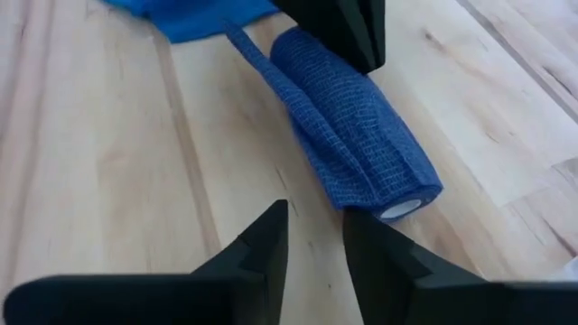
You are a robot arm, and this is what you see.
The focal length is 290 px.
(1) Express the location of the dark blue bandage roll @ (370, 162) relative to the camera as a 3D vector in millimetres, with the axes being x forward, y left, z up.
Solution: (106, -29, 0)
